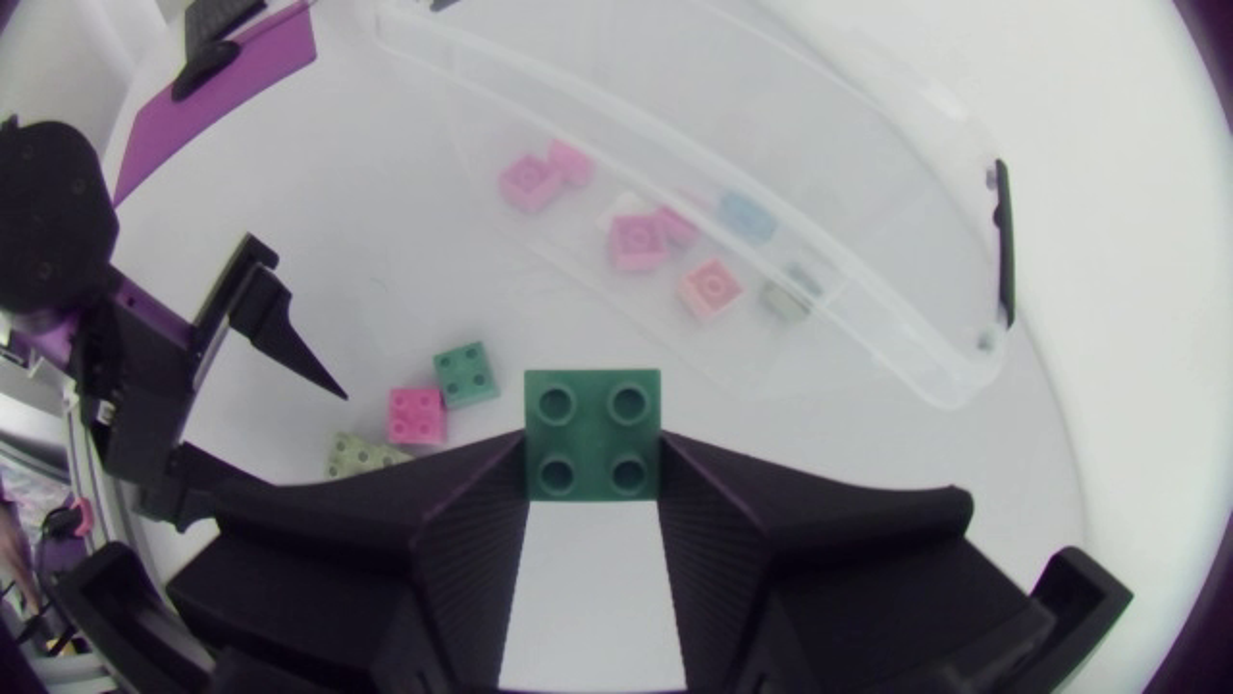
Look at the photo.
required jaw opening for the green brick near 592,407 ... 2.9 centimetres.
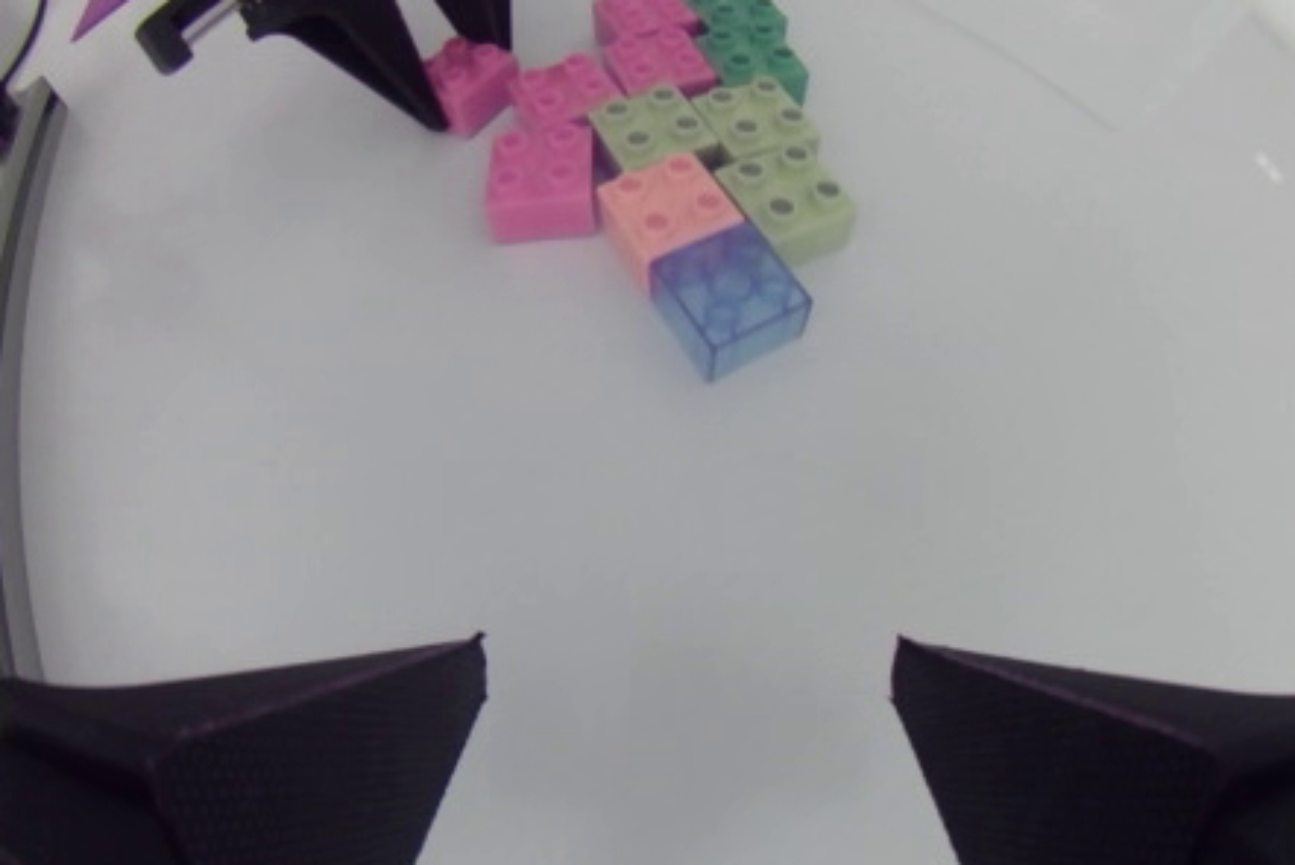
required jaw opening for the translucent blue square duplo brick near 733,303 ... 3.4 centimetres.
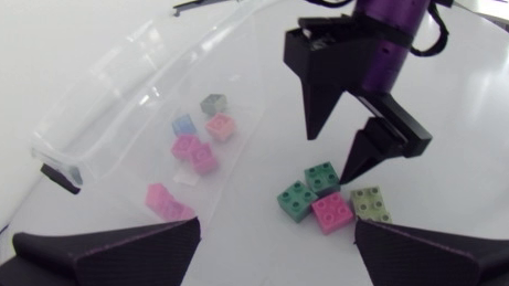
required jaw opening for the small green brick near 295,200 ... 3.5 centimetres.
